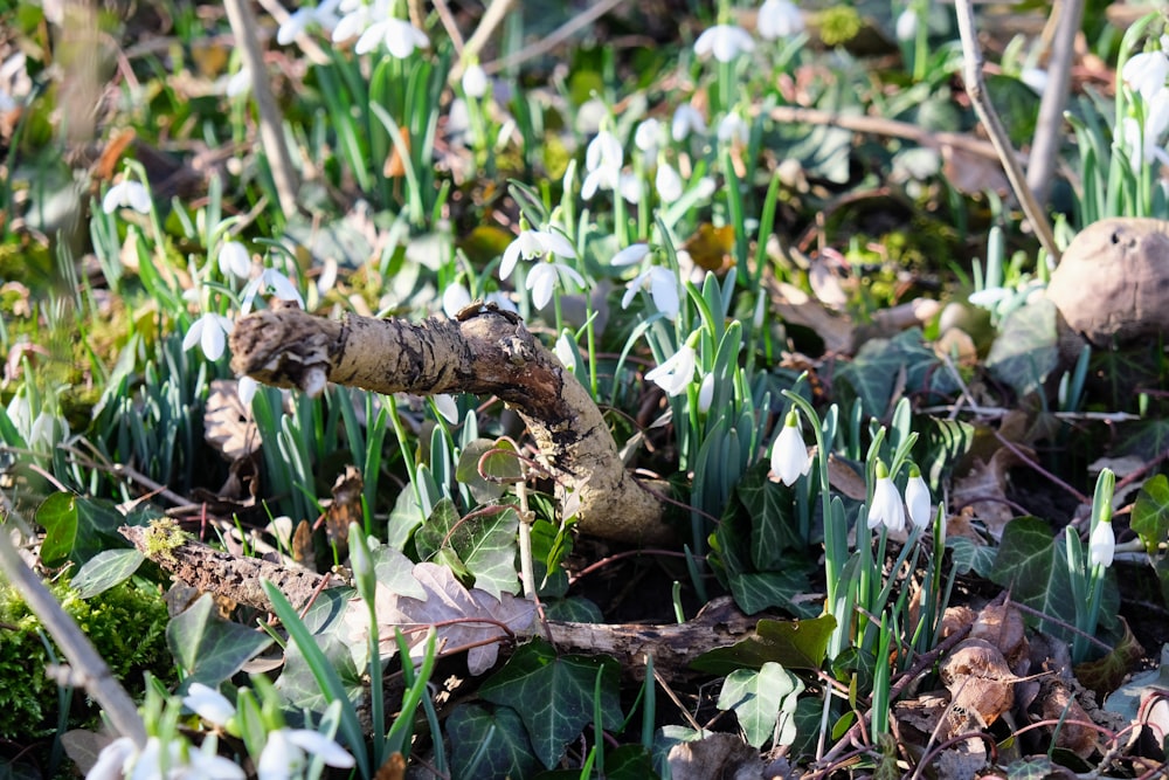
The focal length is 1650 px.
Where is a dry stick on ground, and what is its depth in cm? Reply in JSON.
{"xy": [560, 634], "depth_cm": 66.4}
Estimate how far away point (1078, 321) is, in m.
0.843
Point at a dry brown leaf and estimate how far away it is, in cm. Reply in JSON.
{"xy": [442, 614], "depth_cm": 64.5}
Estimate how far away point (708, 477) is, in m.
0.717
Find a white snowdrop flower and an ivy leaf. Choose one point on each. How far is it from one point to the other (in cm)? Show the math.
White snowdrop flower: pixel (534, 248), depth ≈ 71.0 cm
Ivy leaf: pixel (555, 695), depth ≈ 63.6 cm
Offset in the image plane ≈ 17.8 cm
Depth offset = 71.0 − 63.6 = 7.4 cm
Distance = √(offset in the image plane² + depth offset²) = √(17.8² + 7.4²) = 19.3 cm
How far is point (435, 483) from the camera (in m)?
0.709
